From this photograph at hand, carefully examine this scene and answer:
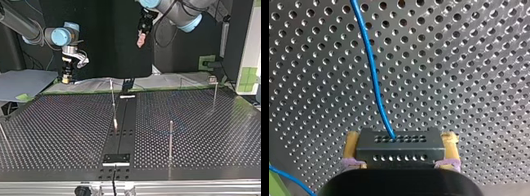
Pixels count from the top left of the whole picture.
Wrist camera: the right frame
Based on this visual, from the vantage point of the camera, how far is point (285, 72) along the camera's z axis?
1.044 ft

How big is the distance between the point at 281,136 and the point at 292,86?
106 mm

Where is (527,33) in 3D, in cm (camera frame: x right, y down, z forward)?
(14.8, -7.3, 28.6)

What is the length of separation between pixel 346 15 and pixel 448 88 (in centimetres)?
16.0

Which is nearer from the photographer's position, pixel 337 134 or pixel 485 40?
pixel 485 40

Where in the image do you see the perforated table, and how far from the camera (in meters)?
(488,82), 0.329 meters

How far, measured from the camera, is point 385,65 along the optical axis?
1.023 ft

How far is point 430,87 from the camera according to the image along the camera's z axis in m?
0.335

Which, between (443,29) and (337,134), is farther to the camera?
(337,134)

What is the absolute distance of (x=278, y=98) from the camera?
34.4 cm

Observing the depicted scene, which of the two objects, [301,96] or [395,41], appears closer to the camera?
[395,41]

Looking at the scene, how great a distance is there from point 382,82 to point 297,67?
109 mm

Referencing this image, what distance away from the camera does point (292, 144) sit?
1.324 ft

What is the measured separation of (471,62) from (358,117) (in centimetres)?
17.9

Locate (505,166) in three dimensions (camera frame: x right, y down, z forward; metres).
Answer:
(0.191, 0.123, 0.443)

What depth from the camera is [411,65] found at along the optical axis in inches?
12.27

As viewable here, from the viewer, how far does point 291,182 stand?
47.0cm

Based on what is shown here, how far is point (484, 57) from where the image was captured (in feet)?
1.000

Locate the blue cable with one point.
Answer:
[372, 77]
